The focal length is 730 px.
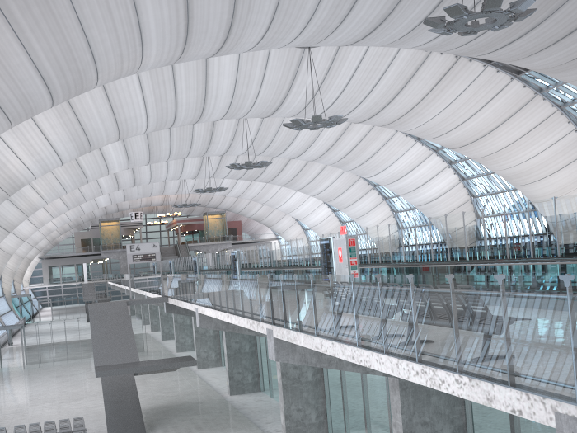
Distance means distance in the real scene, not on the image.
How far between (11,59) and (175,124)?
2509cm

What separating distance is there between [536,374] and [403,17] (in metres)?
30.4

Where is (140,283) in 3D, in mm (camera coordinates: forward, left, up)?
(47267, 9647, -4355)

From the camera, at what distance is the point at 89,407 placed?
34.3m

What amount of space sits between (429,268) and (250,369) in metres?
18.7

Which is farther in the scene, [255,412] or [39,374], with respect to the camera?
[39,374]

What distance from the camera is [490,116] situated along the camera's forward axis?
53631 mm

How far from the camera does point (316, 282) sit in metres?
12.2

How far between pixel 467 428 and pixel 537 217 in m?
4.99

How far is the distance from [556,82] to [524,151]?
7481 mm

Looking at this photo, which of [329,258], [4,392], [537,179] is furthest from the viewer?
[537,179]

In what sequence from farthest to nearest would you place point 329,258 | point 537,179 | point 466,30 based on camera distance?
1. point 537,179
2. point 466,30
3. point 329,258

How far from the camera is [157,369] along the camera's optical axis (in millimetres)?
25891

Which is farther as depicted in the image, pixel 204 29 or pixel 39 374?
pixel 39 374

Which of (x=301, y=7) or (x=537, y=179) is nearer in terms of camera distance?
(x=301, y=7)

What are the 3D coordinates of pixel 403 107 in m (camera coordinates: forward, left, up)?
(53.45, -8.29, 7.83)

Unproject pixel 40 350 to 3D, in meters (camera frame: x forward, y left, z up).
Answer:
(50.93, 17.53, -9.45)

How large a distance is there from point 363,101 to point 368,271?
31.9 meters

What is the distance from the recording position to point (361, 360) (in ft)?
34.4

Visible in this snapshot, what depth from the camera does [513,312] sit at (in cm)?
674

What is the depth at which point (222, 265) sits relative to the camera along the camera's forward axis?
2066 inches

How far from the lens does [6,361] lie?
185 ft

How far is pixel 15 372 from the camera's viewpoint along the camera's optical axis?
1945 inches
